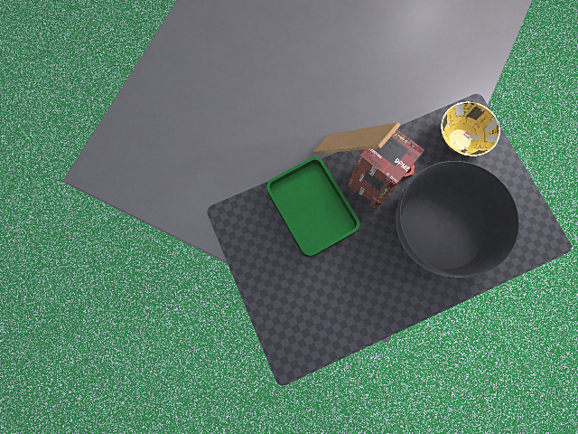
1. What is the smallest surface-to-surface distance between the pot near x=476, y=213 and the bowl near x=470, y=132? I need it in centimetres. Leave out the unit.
2.6
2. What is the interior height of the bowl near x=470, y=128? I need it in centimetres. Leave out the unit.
4.4
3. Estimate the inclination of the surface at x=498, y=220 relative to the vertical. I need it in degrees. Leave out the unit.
18
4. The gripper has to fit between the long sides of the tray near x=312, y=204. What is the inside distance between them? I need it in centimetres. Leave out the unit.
9.2
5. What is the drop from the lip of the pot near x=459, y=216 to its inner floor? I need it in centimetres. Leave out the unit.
7.1
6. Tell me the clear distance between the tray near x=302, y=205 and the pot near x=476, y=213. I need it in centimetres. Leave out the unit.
5.5
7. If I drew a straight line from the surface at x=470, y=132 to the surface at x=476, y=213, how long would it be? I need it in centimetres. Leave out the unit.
14.1
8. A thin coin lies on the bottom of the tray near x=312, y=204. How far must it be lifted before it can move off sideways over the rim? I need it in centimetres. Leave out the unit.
1.9
